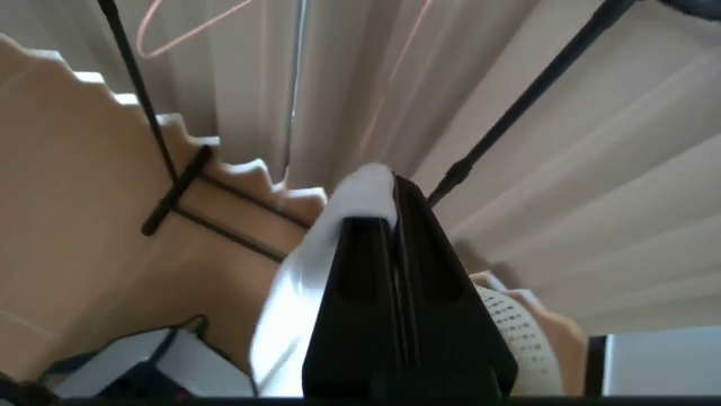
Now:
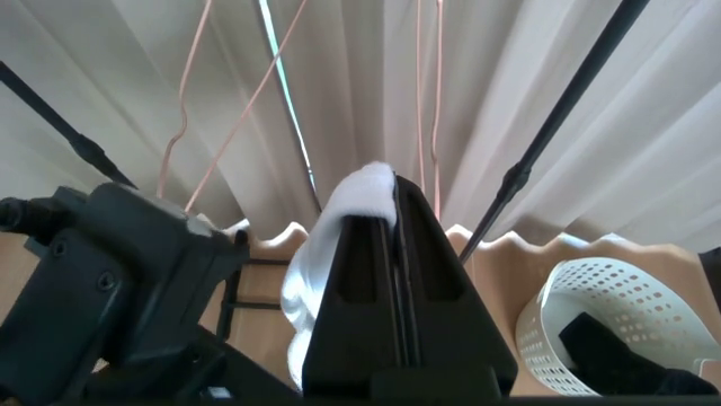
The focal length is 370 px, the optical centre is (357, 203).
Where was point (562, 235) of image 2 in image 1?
[488, 273]
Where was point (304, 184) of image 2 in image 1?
[284, 122]
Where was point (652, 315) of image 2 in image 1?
[528, 363]
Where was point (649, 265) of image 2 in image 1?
[548, 331]
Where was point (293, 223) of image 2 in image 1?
[259, 160]
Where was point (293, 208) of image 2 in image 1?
[265, 144]
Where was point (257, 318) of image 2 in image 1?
[188, 228]
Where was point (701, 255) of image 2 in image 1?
[590, 338]
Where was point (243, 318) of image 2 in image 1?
[175, 224]
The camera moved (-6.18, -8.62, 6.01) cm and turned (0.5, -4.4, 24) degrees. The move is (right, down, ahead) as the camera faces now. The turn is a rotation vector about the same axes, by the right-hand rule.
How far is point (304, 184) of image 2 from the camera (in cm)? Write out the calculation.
Match in image 1: (284, 122)
Lens distortion: small
With the camera's turn undone = (284, 122) rotated by (-0.5, 4.4, -24) degrees = (287, 157)
Parallax in y = 157 - 184 = -27 px
Pixels from centre = 157 - 203 = -46 px
Depth = (focal length * move down - pixels from centre * move ahead) / parallax = (370 * (-8.62) - (-46) * 6.01) / (-27) = (-3189.4 - (-276.46)) / (-27) = -2912.94 / (-27) = 107.9 cm
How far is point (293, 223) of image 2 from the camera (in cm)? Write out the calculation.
Match in image 1: (259, 160)
Lens distortion: small
With the camera's turn undone = (259, 160) rotated by (-0.5, 4.4, -24) degrees = (280, 201)
Parallax in y = 201 - 223 = -22 px
Pixels from centre = 201 - 203 = -2 px
Depth = (focal length * move down - pixels from centre * move ahead) / parallax = (370 * (-8.62) - (-2) * 6.01) / (-22) = (-3189.4 - (-12.02)) / (-22) = -3177.38 / (-22) = 144.4 cm
